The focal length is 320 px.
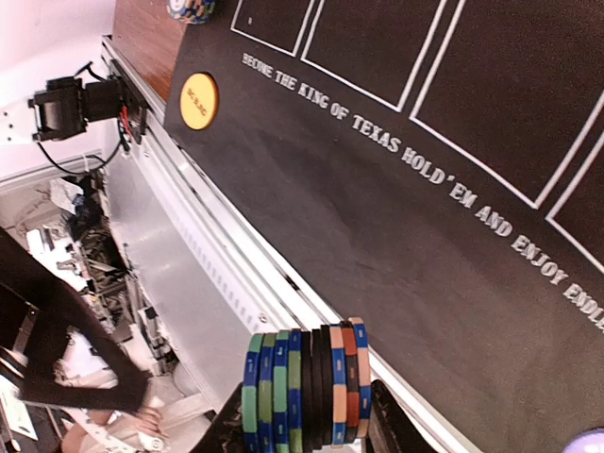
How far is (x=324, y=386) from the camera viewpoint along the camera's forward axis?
0.256 ft

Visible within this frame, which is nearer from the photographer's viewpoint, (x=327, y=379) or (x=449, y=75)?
(x=327, y=379)

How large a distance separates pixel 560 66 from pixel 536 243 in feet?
0.237

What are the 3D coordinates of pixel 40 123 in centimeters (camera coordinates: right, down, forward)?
(-35.4, -13.4, 31.0)

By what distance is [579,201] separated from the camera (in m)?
0.093

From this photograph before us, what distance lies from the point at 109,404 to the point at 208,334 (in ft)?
1.165

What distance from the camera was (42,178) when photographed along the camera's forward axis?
1.922 ft

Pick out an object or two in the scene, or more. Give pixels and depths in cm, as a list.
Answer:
- black mat [396,236]: 16.3 cm

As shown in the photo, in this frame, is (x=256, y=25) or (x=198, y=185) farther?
(x=198, y=185)

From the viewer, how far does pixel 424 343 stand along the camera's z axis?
16.6cm

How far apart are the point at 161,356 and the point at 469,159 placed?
0.903 metres

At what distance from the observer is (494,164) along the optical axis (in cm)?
11.7

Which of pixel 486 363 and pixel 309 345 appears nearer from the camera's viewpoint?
pixel 309 345

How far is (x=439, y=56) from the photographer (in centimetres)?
11.8

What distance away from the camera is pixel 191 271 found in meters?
0.396

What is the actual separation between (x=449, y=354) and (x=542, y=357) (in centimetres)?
5.2

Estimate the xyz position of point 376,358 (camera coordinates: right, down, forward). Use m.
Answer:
(0.047, 0.091, 0.202)

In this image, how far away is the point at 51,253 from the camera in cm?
267.7
